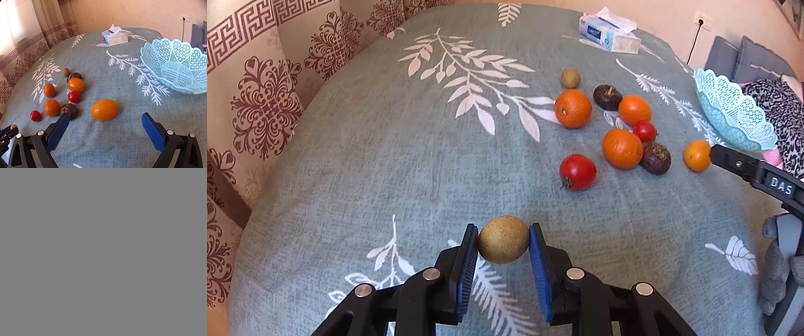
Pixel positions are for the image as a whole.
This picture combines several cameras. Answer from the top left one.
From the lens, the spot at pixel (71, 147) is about 11.8 centimeters away.
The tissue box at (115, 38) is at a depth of 34.3 centimeters.
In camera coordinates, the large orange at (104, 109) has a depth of 13.7 centimeters.
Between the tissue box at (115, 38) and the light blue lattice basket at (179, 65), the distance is 26.9 centimeters.
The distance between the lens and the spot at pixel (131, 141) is 11.3 centimeters.
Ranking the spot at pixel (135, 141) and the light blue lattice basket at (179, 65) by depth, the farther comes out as the light blue lattice basket at (179, 65).
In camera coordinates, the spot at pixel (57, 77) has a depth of 28.8 centimeters.
